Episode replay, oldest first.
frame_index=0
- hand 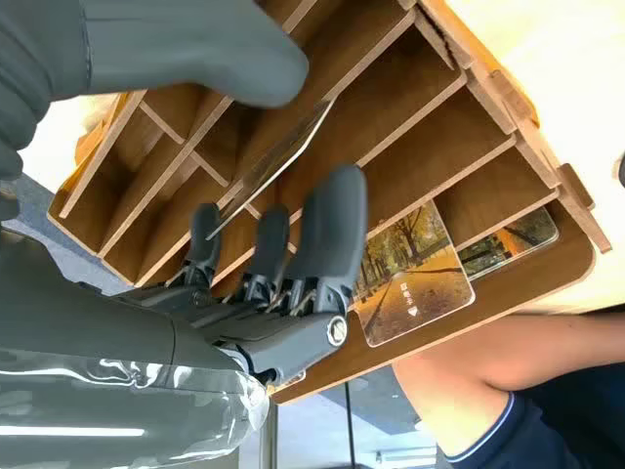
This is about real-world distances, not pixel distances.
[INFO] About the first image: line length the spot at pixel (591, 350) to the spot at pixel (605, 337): 1.9cm.
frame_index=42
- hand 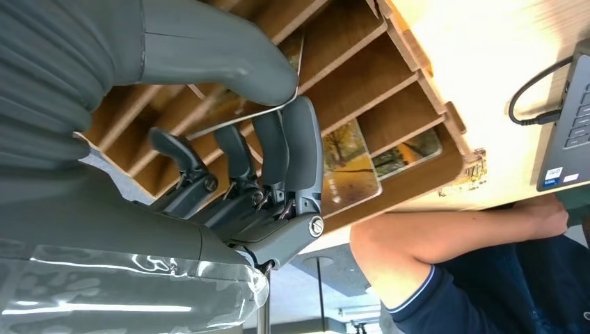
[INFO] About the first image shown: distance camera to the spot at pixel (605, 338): 41.0cm.
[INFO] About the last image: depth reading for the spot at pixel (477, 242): 40.9cm.
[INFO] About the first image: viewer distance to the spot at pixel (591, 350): 40.8cm.
